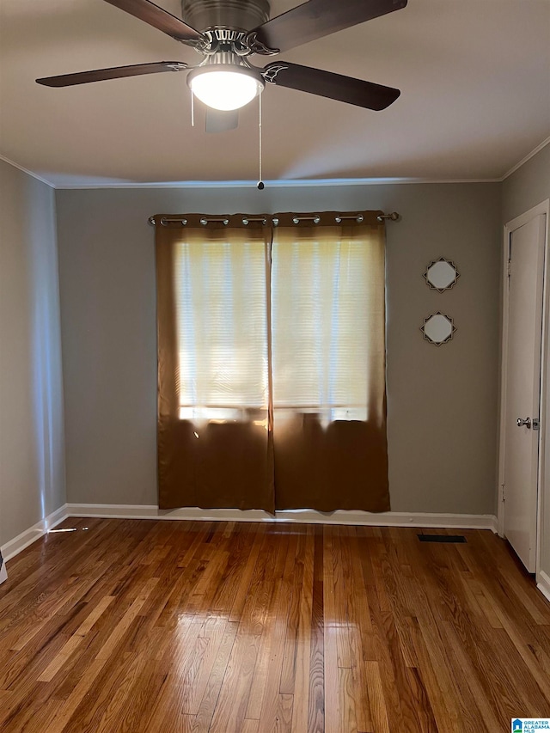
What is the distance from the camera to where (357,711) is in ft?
7.33

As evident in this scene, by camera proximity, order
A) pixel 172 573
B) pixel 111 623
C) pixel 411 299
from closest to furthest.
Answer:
pixel 111 623, pixel 172 573, pixel 411 299

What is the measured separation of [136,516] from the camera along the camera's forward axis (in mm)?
4469

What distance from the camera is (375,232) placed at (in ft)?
13.4

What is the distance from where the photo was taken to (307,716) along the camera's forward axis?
221 cm

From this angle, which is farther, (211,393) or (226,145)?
(211,393)

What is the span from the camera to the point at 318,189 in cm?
420

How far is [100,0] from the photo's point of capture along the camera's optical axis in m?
1.73

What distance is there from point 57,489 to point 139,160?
2527 millimetres

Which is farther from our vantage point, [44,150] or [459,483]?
[459,483]

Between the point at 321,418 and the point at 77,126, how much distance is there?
249 centimetres

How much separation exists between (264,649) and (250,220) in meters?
2.84

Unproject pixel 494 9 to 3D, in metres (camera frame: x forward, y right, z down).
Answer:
(1.82, 0.71, -1.15)

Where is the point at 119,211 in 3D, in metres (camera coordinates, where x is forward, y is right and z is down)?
(4.32, -1.19, -1.18)

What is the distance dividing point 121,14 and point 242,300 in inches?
97.3

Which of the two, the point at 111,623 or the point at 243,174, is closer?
the point at 111,623

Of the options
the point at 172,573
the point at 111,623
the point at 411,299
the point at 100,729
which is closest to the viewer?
the point at 100,729

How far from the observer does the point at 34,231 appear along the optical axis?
13.2 feet

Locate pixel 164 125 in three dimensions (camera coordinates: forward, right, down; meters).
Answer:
(2.91, -0.57, -1.24)

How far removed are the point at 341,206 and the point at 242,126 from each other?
56.5 inches

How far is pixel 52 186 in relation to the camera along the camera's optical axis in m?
4.29

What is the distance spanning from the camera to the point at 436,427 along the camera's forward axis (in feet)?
13.8

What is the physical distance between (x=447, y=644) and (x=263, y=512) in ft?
6.28
